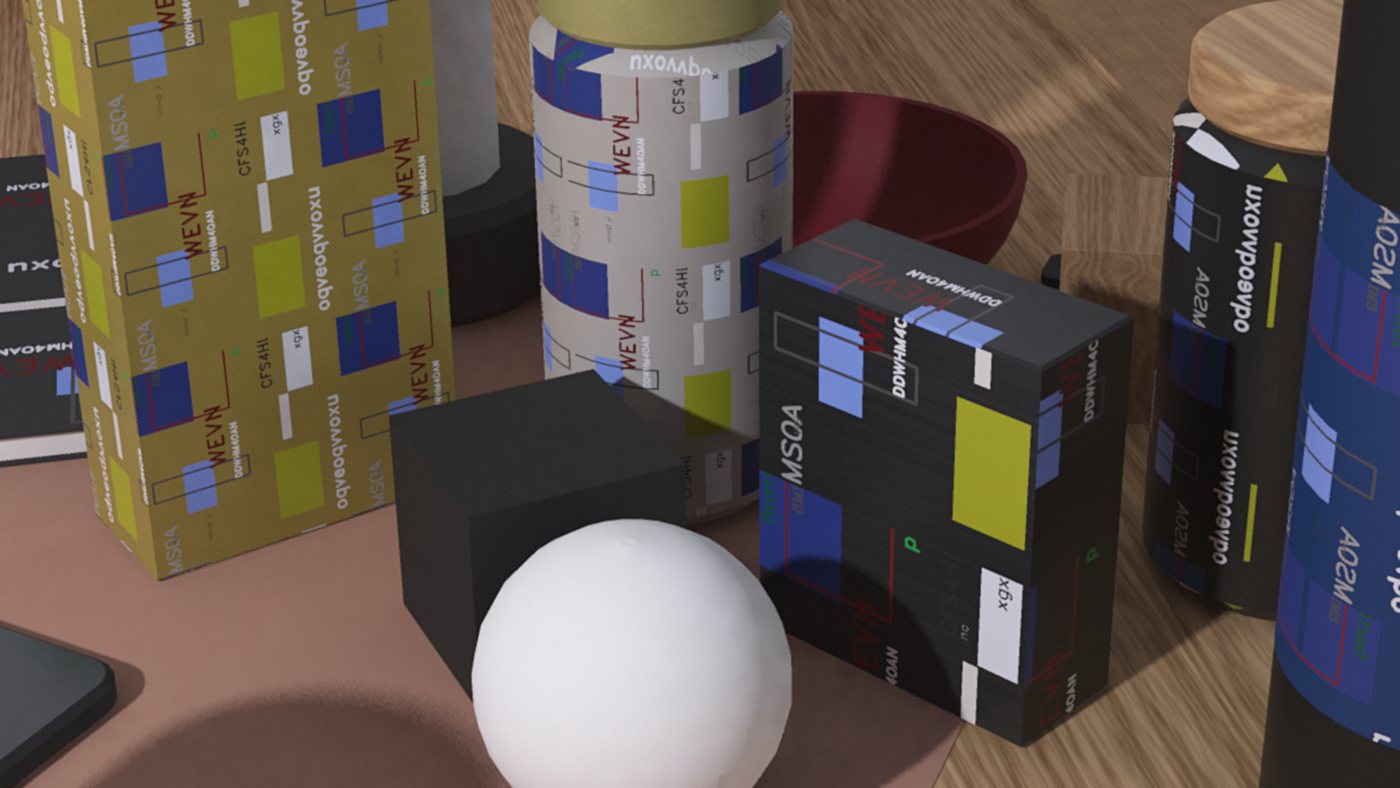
Is the box at 942,473 more distant from the camera than 110 centimeters? (Y/N) Answer: N
Which of these is closer to the viewer: pixel 485,298 or the ball at 632,664? Answer: ball at 632,664
Pixel 989,140 further away than pixel 209,448? (Y/N) Answer: Y
What distance separates pixel 711,232 from the ball at 632,664, in centimeters? Leave out the unit. Answer: 14.4
Which is farther out, pixel 381,229 or pixel 945,214? Answer: pixel 945,214
What distance separates pixel 740,42 from the camera, in centimeters? Leave out the unit. Answer: 60.7
Estimate how far from the lens pixel 711,232 is. [centimeters] Leave out the unit. Answer: 61.9
